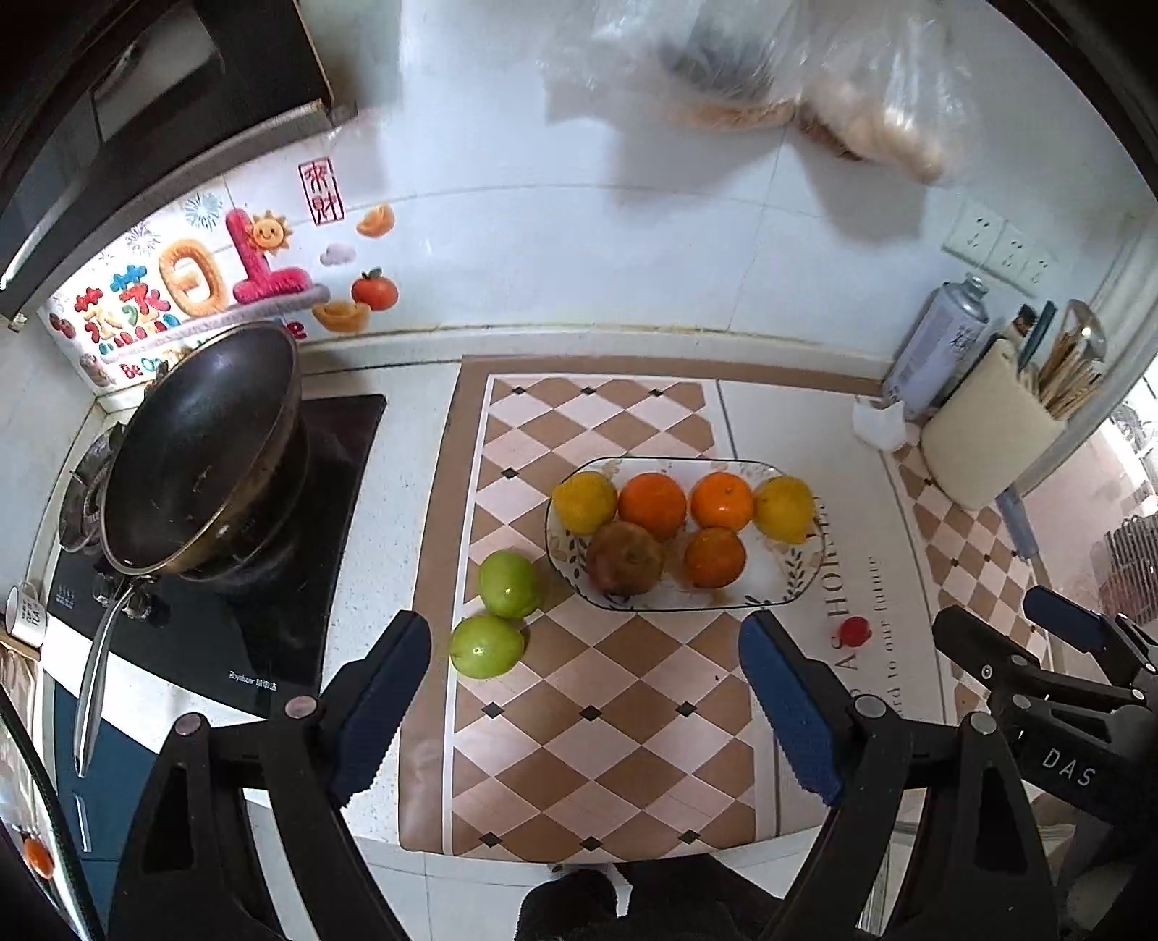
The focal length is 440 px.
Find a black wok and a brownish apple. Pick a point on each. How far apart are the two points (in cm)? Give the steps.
Black wok: pixel (203, 455), depth ≈ 39.0 cm
Brownish apple: pixel (624, 557), depth ≈ 34.8 cm
Difference in the image plane ≈ 50.0 cm
Depth difference = 39.0 − 34.8 = 4.2 cm
Total distance = √(difference in the image plane² + depth difference²) = √(50.0² + 4.2²) = 50.2 cm
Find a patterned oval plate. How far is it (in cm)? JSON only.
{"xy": [789, 579], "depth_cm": 39.0}
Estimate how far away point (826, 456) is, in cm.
48.8
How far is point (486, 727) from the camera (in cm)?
33.3
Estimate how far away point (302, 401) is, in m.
0.512
